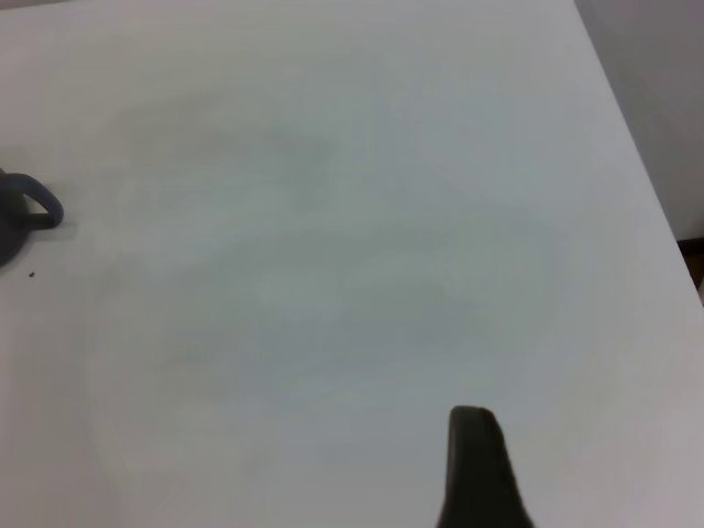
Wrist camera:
Using depth, how far is the point at (213, 306) from the point at (595, 415)? Give it in inches. Return JSON.
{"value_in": 11.6}
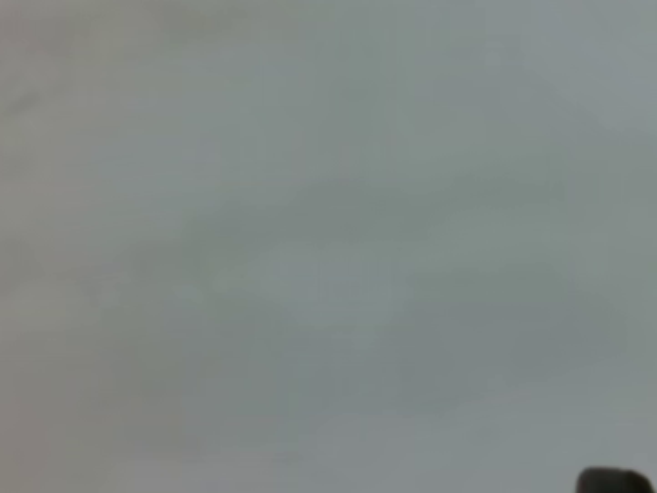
Using depth, how far is the point at (601, 321) from the point at (414, 466)? Give it in inches. Return JSON.
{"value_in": 4.4}
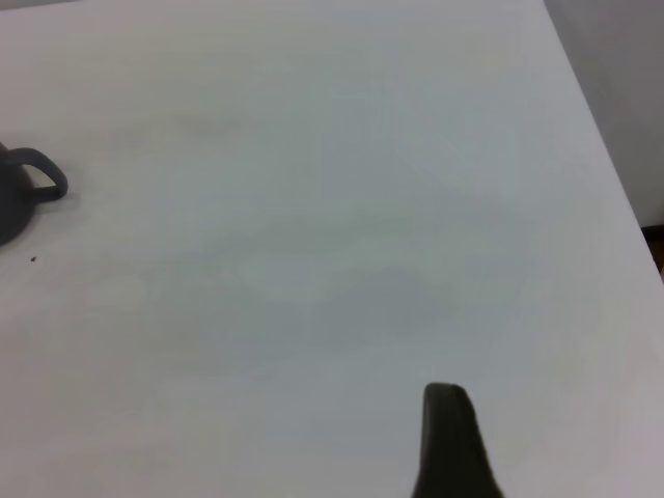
Using depth, how far is the point at (460, 22) from the point at (266, 129)? Give it in inches. Return JSON.
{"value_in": 9.7}
